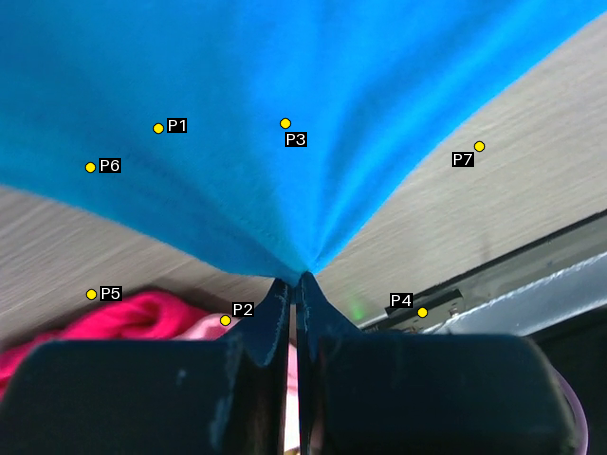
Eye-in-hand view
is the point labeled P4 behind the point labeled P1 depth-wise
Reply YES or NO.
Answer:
YES
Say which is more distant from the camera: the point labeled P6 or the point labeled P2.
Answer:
The point labeled P2 is deeper.
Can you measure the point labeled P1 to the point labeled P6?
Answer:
approx 2.7cm
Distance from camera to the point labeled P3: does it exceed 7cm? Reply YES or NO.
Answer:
YES
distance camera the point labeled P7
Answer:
It's about 17.1cm away.
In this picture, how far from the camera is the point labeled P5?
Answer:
Its depth is about 17.5cm.
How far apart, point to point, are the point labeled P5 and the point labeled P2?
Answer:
Straight line: 6.4cm.
